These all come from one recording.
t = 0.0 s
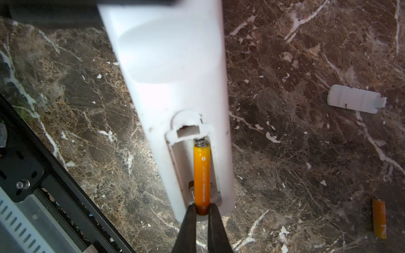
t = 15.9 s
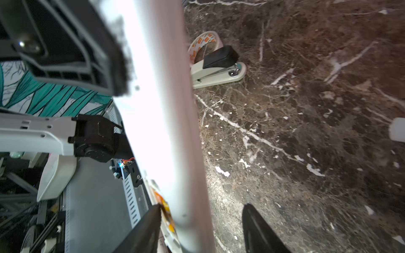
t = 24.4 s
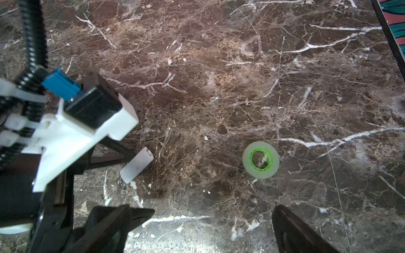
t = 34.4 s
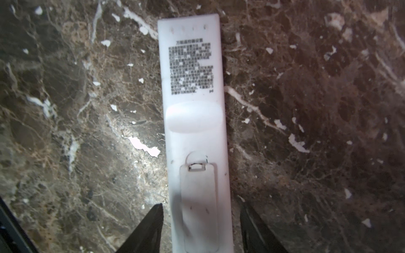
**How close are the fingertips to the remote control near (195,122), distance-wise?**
About 5.8 centimeters.

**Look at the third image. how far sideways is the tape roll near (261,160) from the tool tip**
Right 9.2 centimeters.

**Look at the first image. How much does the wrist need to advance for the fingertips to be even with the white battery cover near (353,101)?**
About 11.2 centimeters.

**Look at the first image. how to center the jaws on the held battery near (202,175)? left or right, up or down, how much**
Right 0.2 centimeters, up 2.8 centimeters.

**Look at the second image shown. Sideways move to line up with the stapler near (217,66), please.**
Right 3.3 centimeters.

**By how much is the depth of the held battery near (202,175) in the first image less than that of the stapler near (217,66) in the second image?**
18.1 centimeters.

